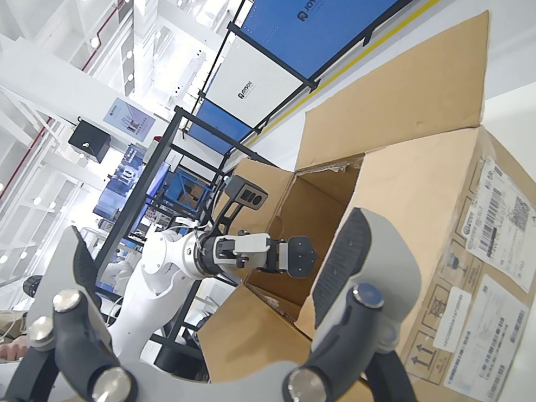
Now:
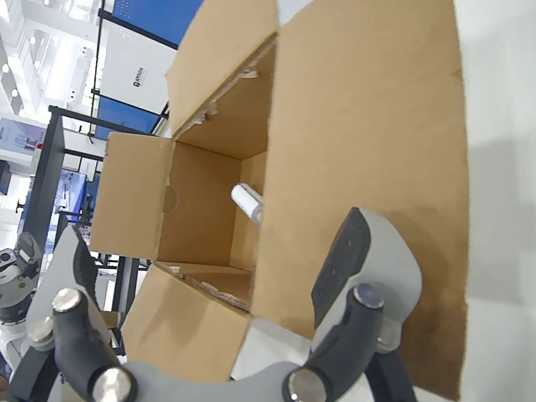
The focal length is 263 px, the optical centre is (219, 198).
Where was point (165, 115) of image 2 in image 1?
[257, 130]
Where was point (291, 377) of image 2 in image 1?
on the gripper
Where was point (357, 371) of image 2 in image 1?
on the gripper
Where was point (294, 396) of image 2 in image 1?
on the gripper
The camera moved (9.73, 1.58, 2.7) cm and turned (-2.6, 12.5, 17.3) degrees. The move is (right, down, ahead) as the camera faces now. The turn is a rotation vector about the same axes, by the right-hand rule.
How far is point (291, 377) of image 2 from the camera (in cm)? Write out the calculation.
Match in image 1: it moves with the camera, so can't triangulate
Depth ≈ 5.8 cm
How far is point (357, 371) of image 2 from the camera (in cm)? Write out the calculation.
Match in image 1: it moves with the camera, so can't triangulate
Depth ≈ 6.3 cm
